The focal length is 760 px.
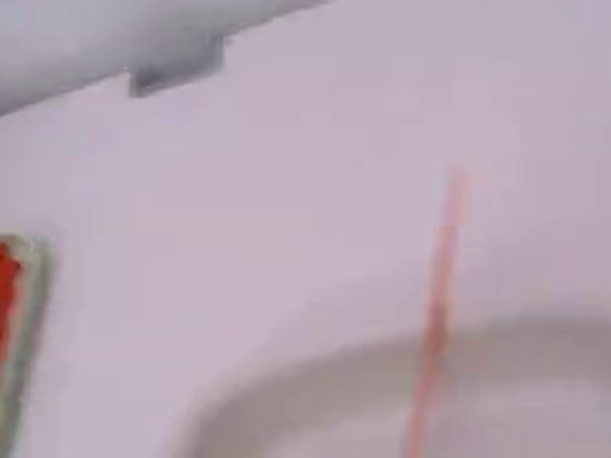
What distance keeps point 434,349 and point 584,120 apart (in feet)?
0.461

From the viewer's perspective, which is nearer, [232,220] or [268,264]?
[268,264]

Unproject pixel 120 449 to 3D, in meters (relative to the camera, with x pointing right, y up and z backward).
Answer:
(-0.084, -0.101, -0.347)

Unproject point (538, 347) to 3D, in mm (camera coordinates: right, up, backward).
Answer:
(83, -42, -260)

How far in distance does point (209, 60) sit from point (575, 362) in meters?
0.327

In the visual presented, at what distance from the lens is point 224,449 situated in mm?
291

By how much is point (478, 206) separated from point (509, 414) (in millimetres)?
105

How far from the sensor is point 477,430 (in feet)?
0.891

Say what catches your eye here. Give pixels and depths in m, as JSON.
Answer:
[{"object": "small grey fitting", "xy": [176, 64], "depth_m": 0.516}]

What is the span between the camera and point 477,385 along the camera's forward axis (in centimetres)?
27.7

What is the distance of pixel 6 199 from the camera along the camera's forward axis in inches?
19.92

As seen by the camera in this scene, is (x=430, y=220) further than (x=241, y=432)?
Yes

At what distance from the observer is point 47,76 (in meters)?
0.562

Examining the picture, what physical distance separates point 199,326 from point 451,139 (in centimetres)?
15.2

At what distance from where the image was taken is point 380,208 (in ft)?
1.191

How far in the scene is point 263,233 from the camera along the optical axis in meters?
0.388

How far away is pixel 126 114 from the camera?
19.83 inches
